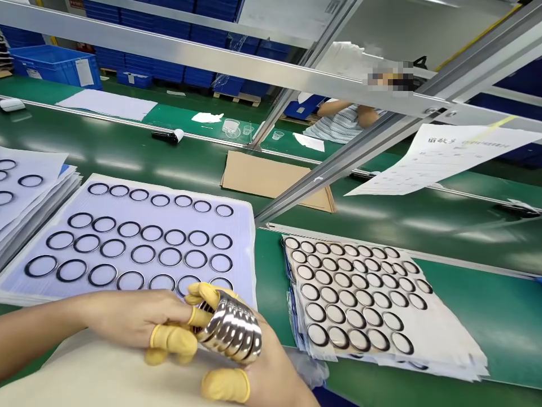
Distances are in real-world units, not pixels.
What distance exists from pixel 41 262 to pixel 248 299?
0.449 metres

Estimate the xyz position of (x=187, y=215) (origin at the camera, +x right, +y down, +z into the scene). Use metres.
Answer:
(-0.216, 0.047, 0.453)

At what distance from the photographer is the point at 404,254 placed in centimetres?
99.2

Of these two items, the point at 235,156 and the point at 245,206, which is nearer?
the point at 245,206

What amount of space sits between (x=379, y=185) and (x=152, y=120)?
1.114 metres

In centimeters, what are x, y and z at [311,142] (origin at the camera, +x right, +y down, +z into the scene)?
(25.8, -56.7, 146.4)

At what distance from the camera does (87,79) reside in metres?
0.933

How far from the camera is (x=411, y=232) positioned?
1.680m

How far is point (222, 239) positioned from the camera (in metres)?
0.461

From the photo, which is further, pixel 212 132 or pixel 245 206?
pixel 212 132

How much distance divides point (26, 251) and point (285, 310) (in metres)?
0.684

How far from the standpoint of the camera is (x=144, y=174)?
34.35 inches

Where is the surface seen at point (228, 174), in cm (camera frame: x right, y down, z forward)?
(-18.3, -17.5, 81.9)

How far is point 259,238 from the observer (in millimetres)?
674

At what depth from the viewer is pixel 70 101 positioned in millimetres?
641

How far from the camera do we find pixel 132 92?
2333mm

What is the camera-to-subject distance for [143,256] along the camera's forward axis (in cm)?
33.3

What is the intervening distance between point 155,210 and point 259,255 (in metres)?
0.397

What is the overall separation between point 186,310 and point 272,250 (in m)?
0.526

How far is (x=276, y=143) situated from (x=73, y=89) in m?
1.752
